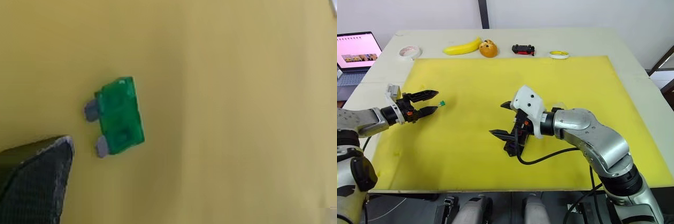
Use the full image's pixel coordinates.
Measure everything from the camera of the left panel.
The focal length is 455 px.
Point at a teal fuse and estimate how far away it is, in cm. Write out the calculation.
Location: (119, 116)
Opposite edges: (106, 83), (120, 153)
Size in pixels = √((120 - 106)² + (153 - 83)²) = 71 px
Real size ≈ 1.9 cm
Depth = focal length × real size / size in pixels = 455 × 1.9 / 71 = 12.2 cm
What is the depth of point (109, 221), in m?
0.118
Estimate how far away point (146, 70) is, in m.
0.141
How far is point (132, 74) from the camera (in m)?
0.134
